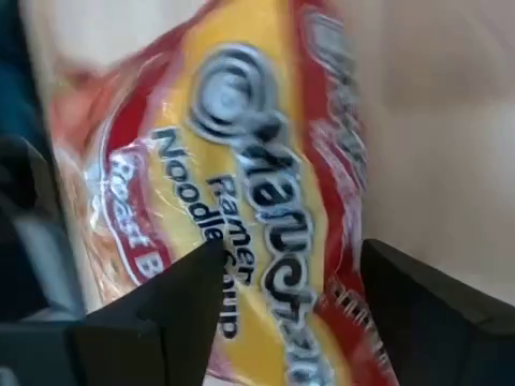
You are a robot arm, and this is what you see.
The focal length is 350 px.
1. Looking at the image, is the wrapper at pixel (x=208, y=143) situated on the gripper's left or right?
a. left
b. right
a
